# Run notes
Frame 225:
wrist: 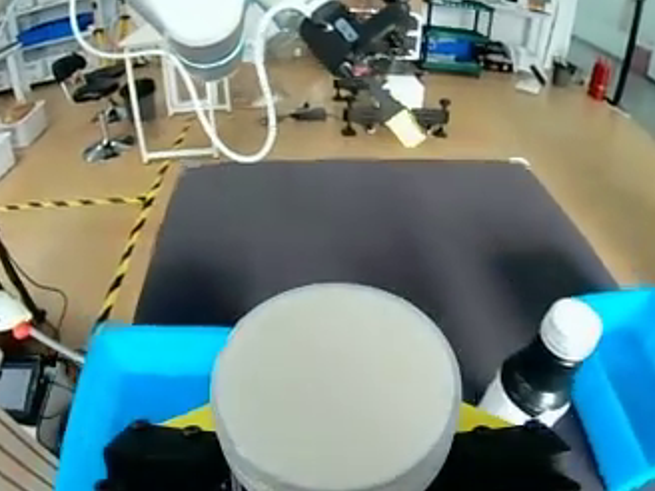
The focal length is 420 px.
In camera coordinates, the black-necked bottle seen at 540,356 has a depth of two hundred fifty-six millimetres.
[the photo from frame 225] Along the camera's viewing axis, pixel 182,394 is three hundred ninety-seven millimetres out.
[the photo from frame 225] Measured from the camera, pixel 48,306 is one thousand four hundred twenty-nine millimetres away.
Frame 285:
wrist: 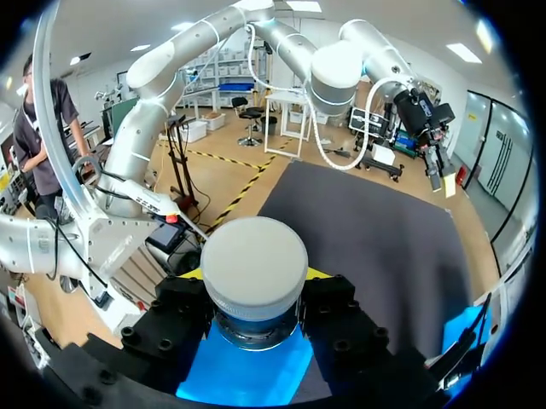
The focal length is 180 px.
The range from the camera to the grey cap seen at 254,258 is seventy-one millimetres.
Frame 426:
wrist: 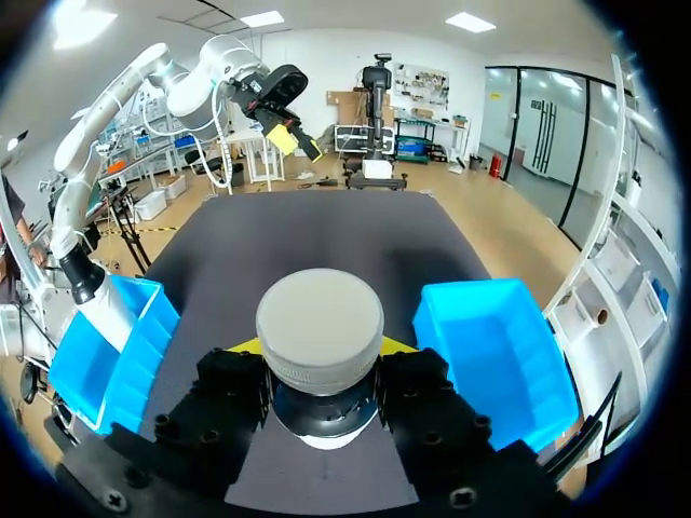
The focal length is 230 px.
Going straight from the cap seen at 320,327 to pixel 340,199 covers five hundred forty-two millimetres.
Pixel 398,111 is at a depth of three thousand four hundred seventeen millimetres.
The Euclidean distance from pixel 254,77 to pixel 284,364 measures four hundred twelve millimetres.
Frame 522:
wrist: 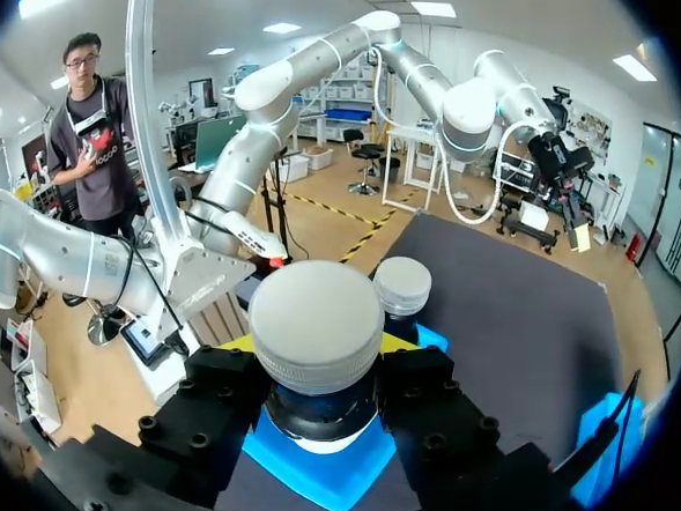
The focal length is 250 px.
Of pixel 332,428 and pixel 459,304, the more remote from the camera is pixel 459,304.
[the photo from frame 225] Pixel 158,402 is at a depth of three hundred eighty-eight millimetres.
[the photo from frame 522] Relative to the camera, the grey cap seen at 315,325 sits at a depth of seventy-one millimetres.
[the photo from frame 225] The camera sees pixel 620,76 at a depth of three thousand four hundred twenty-eight millimetres.
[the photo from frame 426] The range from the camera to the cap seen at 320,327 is seventy millimetres.
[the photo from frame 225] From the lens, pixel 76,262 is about one thousand six hundred twenty-two millimetres away.
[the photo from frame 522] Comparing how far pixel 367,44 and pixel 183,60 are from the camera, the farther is pixel 183,60.
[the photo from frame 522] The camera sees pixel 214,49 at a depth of three thousand three hundred eighty-four millimetres.
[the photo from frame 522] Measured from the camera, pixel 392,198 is two thousand four hundred ninety-four millimetres away.
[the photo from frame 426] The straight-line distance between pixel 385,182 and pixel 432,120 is two thousand three hundred eighty-eight millimetres.
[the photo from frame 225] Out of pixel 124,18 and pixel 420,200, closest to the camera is pixel 420,200.
